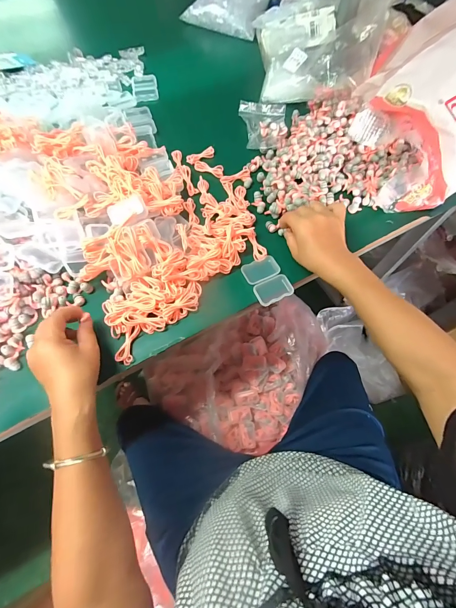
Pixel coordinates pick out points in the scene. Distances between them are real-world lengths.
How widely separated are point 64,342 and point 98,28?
37.26 inches

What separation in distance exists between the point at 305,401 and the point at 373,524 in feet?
1.185

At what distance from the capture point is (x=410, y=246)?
72.6cm

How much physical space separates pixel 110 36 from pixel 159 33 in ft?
0.439

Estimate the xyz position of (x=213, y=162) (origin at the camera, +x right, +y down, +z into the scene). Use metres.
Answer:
(-0.028, -0.277, 0.556)

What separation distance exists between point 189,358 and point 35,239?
42.6 cm

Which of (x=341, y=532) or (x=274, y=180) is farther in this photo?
(x=274, y=180)

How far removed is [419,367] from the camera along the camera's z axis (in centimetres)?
33.6

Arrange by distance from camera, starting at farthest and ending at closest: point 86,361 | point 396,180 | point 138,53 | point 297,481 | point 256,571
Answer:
point 138,53 > point 396,180 > point 297,481 > point 86,361 > point 256,571

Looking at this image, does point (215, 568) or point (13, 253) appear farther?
point (13, 253)

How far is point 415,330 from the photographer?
1.104 feet

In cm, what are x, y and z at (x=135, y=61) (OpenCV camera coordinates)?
(-22.2, -58.2, 68.5)

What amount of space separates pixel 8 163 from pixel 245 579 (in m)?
0.589

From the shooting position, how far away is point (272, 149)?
21.75 inches

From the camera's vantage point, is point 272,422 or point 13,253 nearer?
point 13,253

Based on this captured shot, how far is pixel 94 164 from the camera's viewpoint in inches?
18.76

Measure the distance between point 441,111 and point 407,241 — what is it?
0.352 meters

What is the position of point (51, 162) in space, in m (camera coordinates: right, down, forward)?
(-0.259, -0.208, 0.419)

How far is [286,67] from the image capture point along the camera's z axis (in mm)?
589

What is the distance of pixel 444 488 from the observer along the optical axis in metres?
0.278

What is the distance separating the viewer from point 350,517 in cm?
27.5

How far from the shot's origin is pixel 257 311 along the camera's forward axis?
801mm

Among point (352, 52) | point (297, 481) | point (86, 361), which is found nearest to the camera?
point (86, 361)
